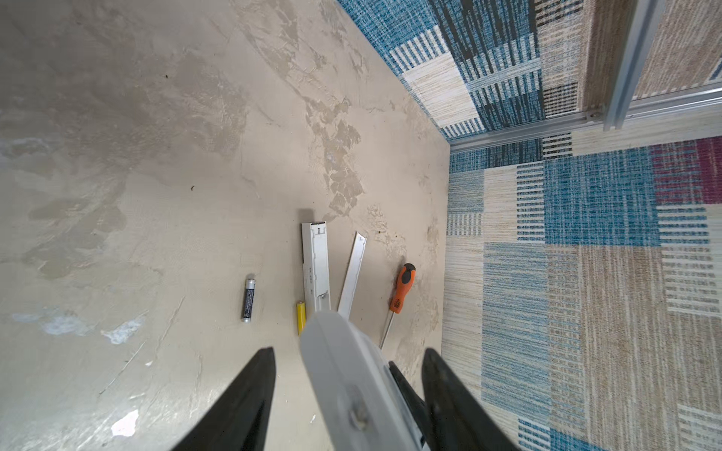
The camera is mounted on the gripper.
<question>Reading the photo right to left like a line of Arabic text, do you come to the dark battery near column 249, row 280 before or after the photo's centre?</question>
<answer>after</answer>
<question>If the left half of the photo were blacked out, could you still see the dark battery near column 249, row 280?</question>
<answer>no</answer>
